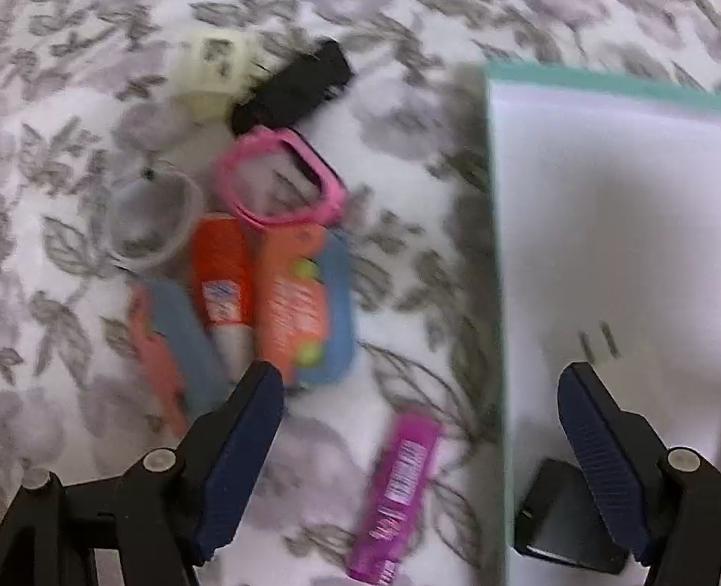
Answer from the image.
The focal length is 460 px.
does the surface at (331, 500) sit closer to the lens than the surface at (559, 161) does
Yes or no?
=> Yes.
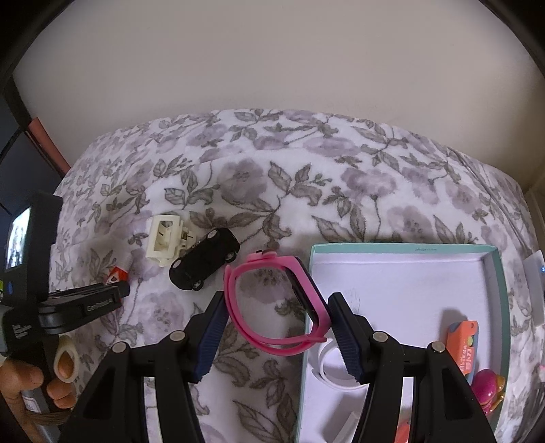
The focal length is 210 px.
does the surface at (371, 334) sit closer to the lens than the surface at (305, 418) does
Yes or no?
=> Yes.
